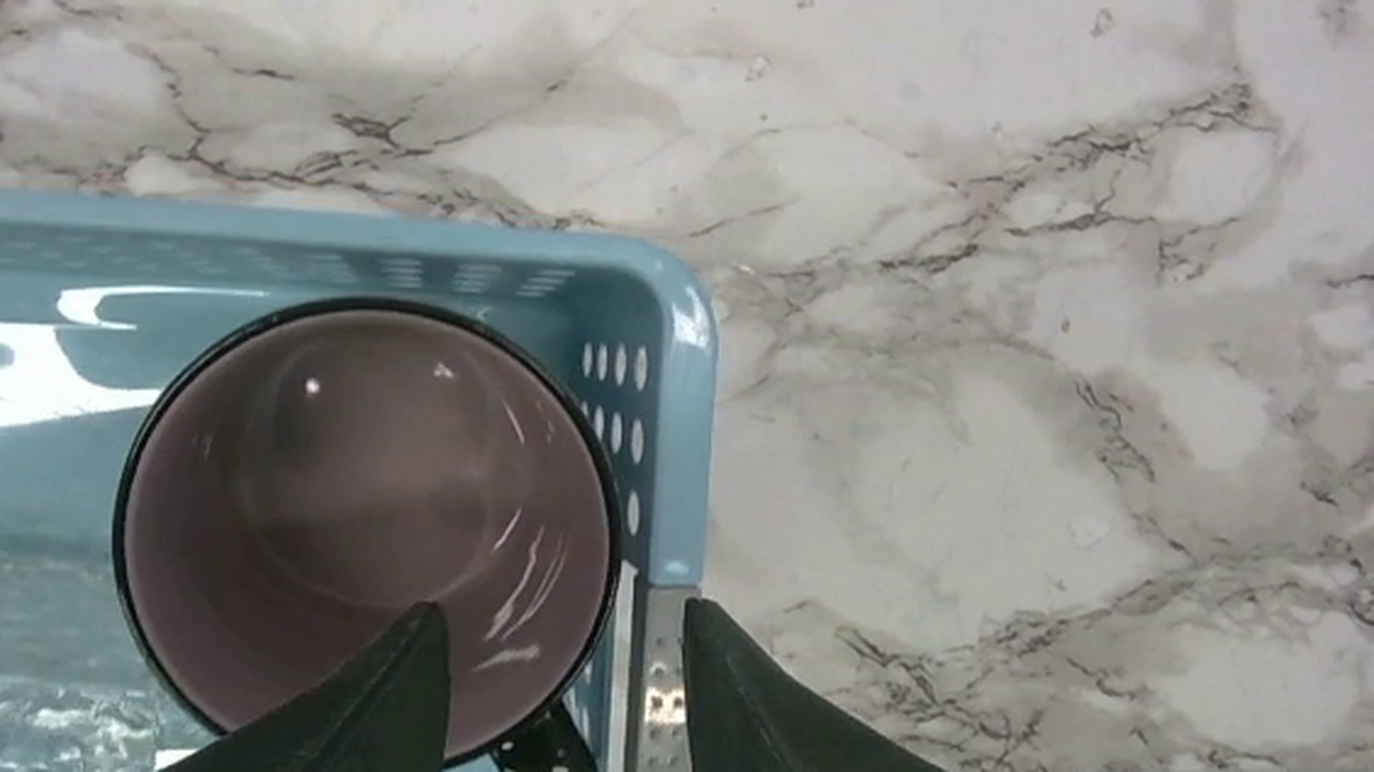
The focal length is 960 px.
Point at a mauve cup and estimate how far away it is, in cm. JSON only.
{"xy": [364, 456], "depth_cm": 25.1}
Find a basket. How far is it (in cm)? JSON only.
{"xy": [6, 327], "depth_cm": 23.2}
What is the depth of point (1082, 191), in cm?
27.6
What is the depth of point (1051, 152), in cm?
27.3
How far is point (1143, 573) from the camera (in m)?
0.303
